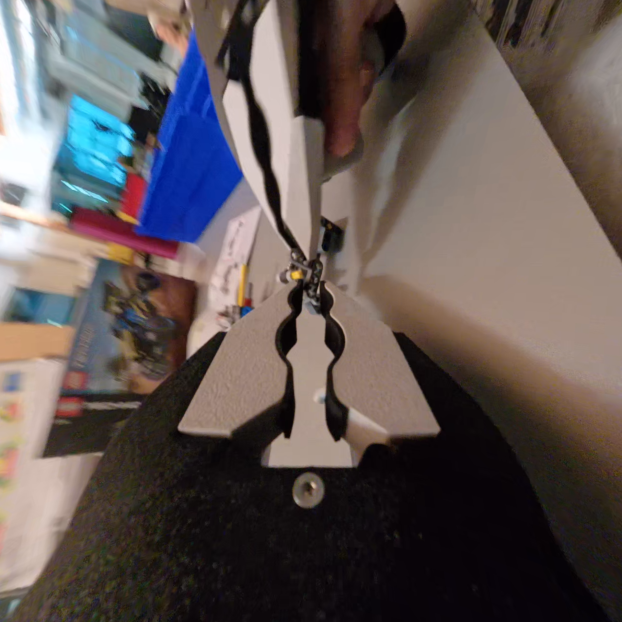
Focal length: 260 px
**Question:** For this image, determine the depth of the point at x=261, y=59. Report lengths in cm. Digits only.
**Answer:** 11.2

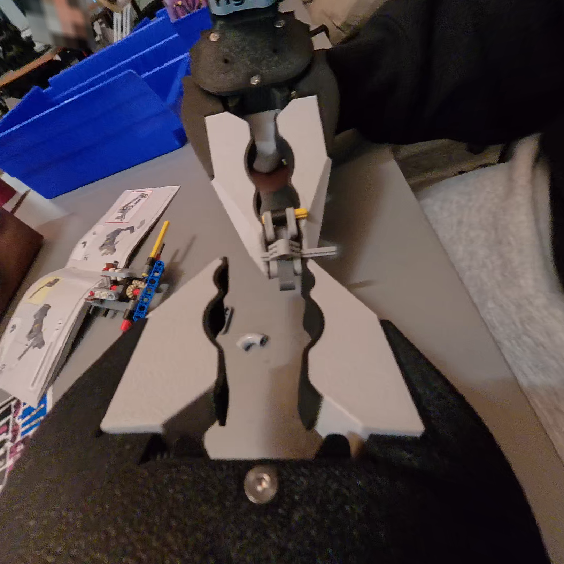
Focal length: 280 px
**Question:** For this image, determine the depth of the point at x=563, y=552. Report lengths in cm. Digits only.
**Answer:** 10.8

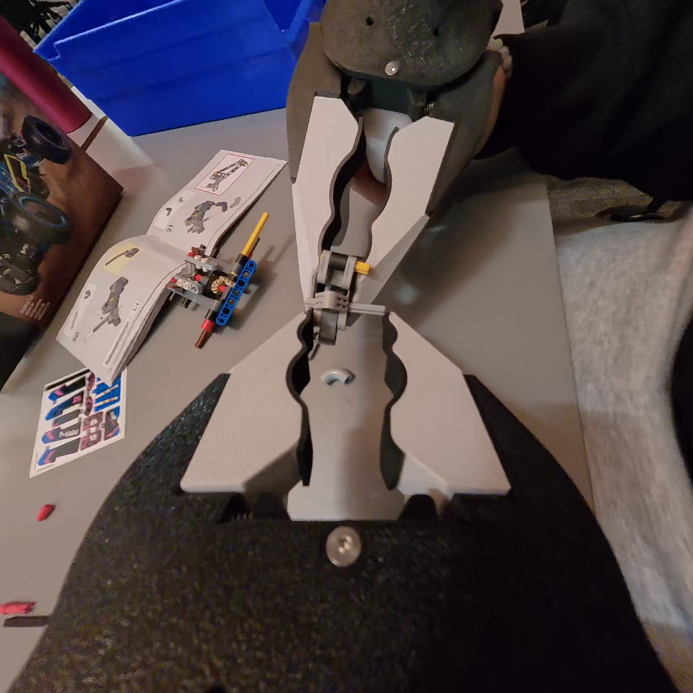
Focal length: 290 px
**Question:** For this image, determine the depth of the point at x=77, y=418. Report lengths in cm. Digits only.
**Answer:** 23.5

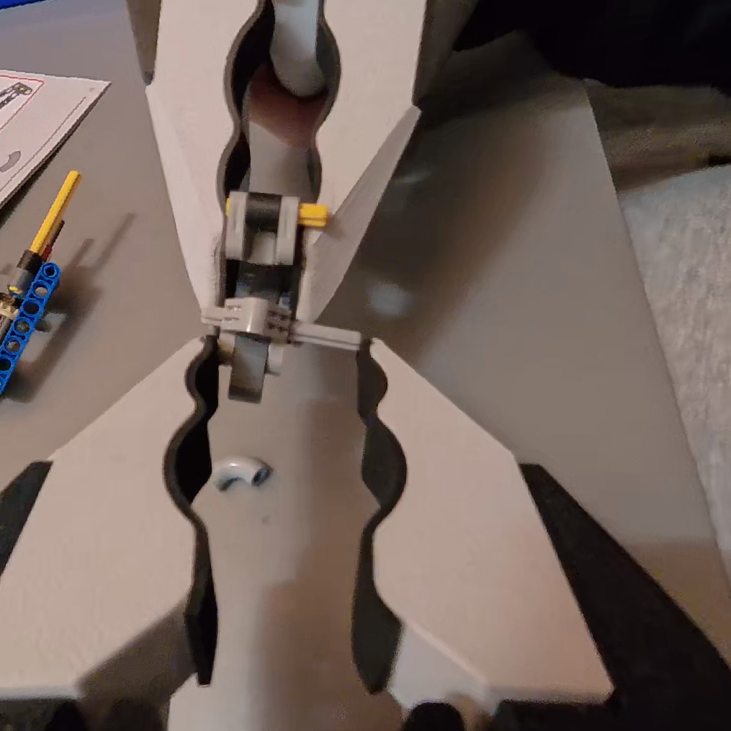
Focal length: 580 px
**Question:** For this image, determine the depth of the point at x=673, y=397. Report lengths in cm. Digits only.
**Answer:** 19.1

